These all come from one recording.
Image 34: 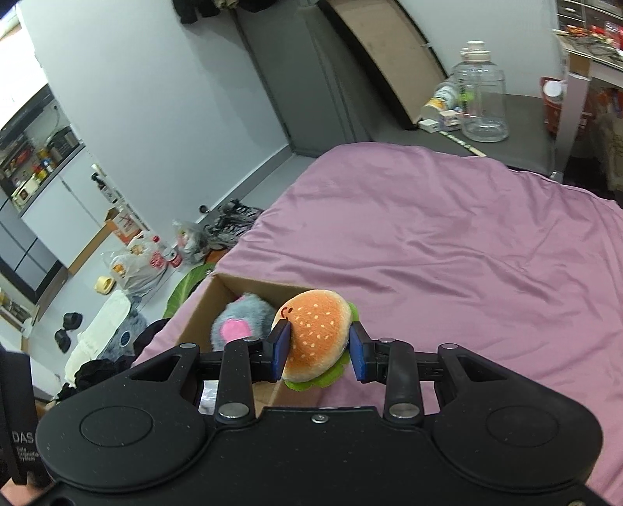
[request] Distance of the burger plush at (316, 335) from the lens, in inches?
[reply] about 5.0 inches
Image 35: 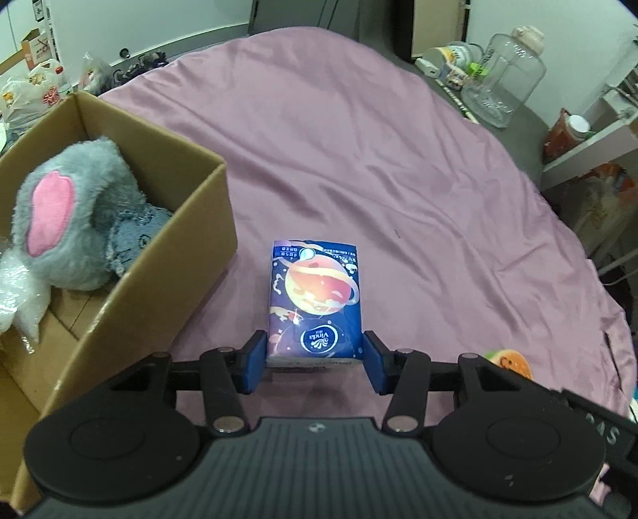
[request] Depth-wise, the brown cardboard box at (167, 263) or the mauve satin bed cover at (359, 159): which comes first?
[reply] the brown cardboard box
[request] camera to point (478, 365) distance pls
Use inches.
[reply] about 3.3 inches
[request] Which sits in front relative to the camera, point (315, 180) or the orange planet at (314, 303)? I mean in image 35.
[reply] the orange planet at (314, 303)
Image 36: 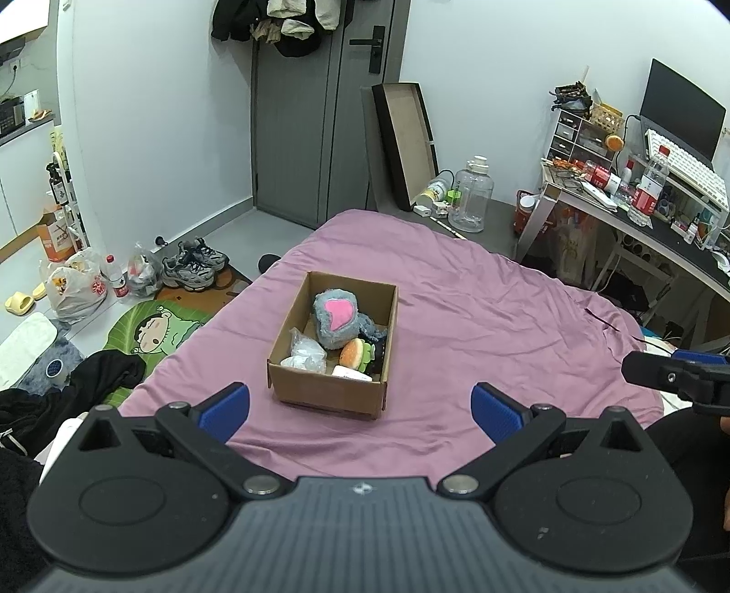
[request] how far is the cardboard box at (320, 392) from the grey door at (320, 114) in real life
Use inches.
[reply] about 51.4 inches
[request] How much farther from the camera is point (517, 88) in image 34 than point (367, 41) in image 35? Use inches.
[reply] 6.9 inches
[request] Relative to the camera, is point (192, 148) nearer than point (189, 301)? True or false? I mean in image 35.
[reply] true
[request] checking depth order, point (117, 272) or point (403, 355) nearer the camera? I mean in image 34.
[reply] point (403, 355)
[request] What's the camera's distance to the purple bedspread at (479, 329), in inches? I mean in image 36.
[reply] about 23.6 inches
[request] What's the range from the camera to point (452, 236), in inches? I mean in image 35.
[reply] about 9.7 inches
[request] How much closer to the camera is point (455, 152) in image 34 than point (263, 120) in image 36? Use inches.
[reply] 37.5 inches
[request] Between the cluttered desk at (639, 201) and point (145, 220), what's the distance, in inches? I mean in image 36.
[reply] about 67.1 inches
